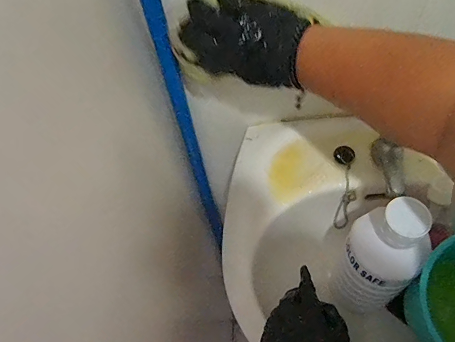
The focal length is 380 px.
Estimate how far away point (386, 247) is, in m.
0.445
